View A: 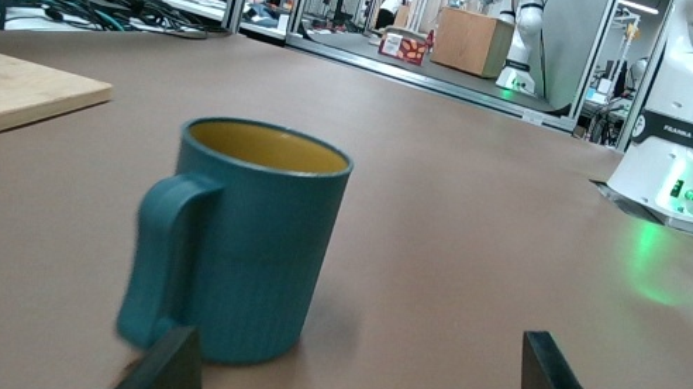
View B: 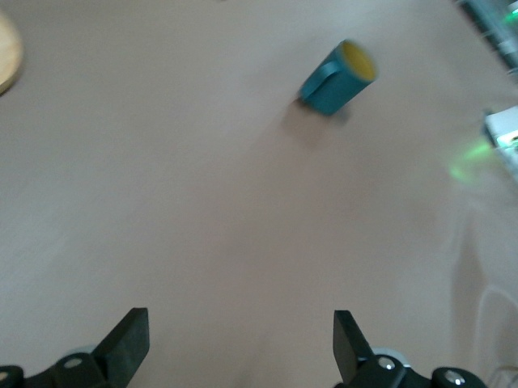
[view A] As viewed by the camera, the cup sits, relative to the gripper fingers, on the left.
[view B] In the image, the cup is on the right.
